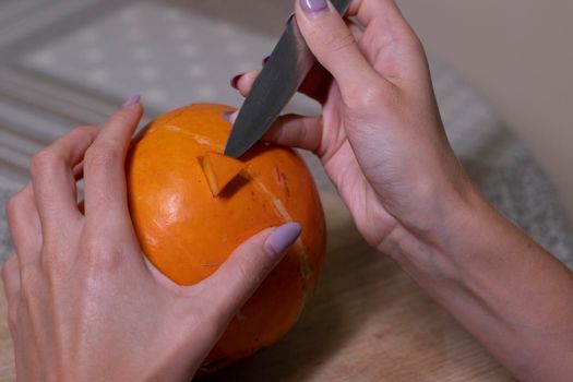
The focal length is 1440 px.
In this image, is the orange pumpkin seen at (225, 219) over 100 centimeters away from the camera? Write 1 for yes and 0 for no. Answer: 0
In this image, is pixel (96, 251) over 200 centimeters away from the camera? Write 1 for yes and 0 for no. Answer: 0
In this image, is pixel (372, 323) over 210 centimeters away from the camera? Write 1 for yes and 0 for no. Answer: 0
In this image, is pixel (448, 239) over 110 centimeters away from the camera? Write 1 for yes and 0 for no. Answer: 0
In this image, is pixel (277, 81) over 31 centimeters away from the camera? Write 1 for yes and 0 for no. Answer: 1
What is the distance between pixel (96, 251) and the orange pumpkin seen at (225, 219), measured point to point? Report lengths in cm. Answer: 7.4 centimeters
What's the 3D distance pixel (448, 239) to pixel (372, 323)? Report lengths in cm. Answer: 11.5 centimeters
